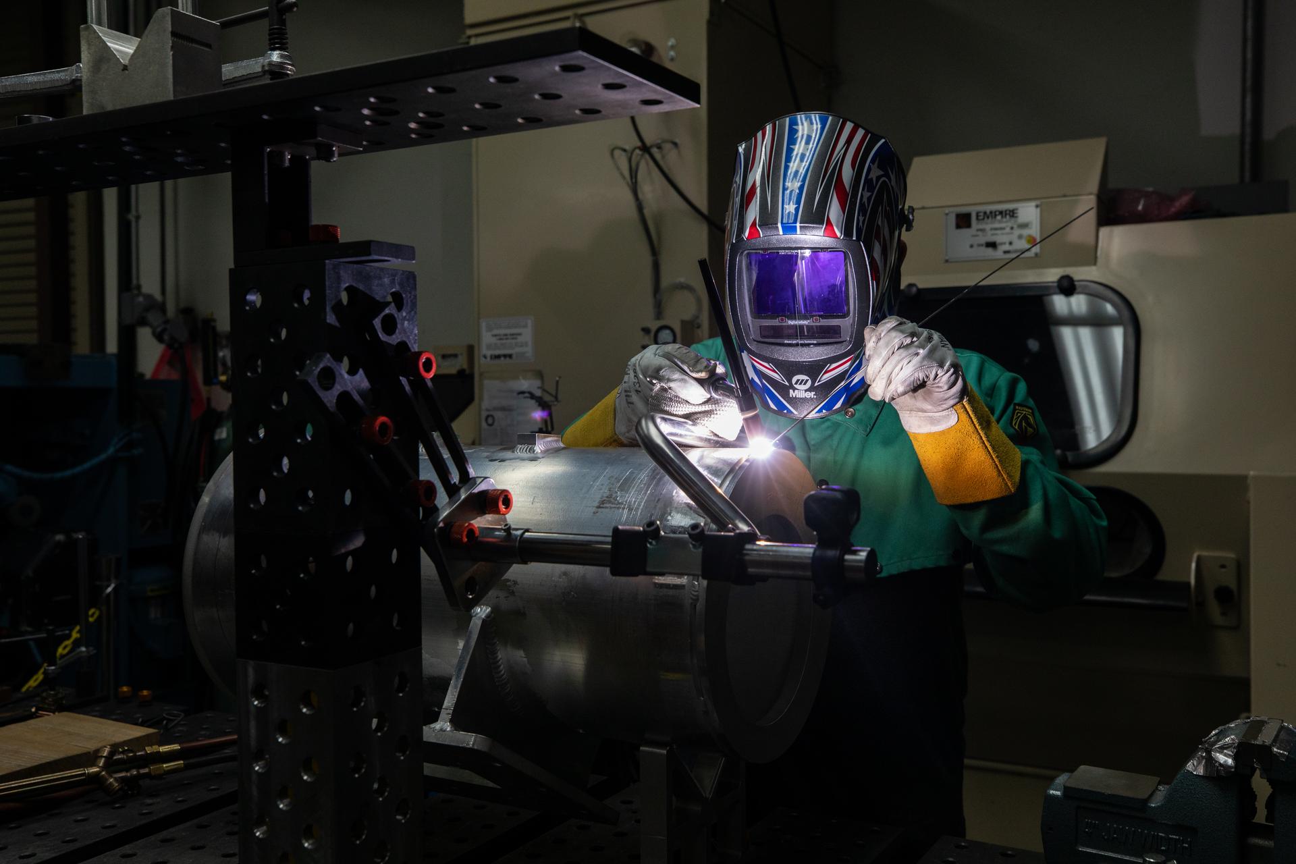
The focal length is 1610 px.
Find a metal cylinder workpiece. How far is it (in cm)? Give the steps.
Position in the image: (599, 613)
Edge pixels: (190, 561), (827, 628)
Size in the image = sqrt((827 - 190)^2 + (628 - 561)^2) = 641 px
Actual size: about 59.5 cm
Distance = focal length * actual size / size in the image = 1610 * 59.5 / 641 = 149.4 cm
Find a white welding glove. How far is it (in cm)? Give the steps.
Position in the image: (676, 391)
Edge pixels: (621, 383), (736, 401)
Size in the image = sqrt((736 - 621)^2 + (401 - 383)^2) = 116 px
Actual size: about 13.3 cm
Distance = focal length * actual size / size in the image = 1610 * 13.3 / 116 = 184.6 cm
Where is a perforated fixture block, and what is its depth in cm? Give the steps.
Position in the image: (311, 478)
Edge pixels: (308, 260), (327, 665)
Size in the image = sqrt((327 - 308)^2 + (665 - 260)^2) = 405 px
Actual size: about 31.5 cm
Distance = focal length * actual size / size in the image = 1610 * 31.5 / 405 = 125.2 cm
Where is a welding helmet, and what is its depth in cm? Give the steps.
Position in the image: (813, 258)
Edge pixels: (797, 416), (823, 115)
Size in the image = sqrt((823 - 797)^2 + (416 - 115)^2) = 302 px
Actual size: about 36.9 cm
Distance = focal length * actual size / size in the image = 1610 * 36.9 / 302 = 196.7 cm
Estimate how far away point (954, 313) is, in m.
2.795
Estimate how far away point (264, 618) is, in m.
1.254
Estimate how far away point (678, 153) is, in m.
2.911
